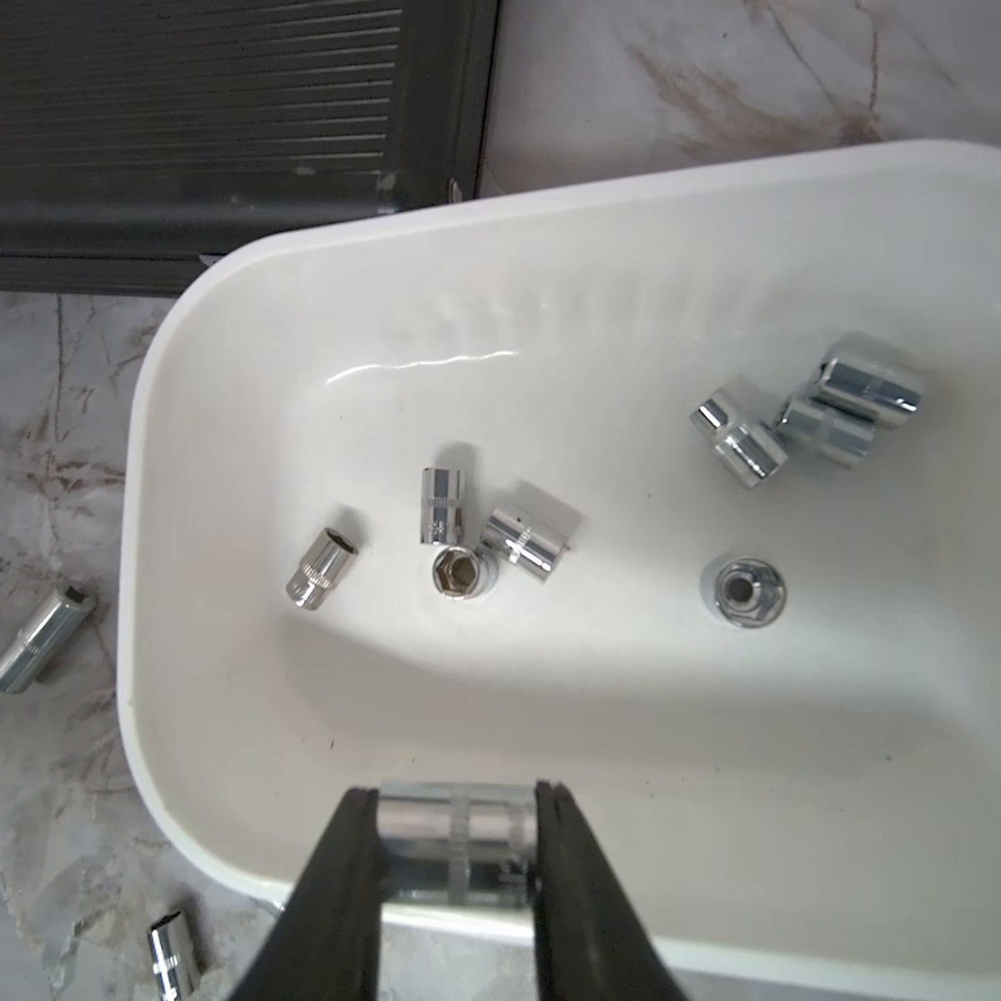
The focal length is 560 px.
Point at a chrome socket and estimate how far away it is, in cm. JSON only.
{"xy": [329, 554], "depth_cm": 20.0}
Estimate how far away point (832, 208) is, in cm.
13.5
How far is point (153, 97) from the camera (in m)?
0.180
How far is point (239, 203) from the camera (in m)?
0.169
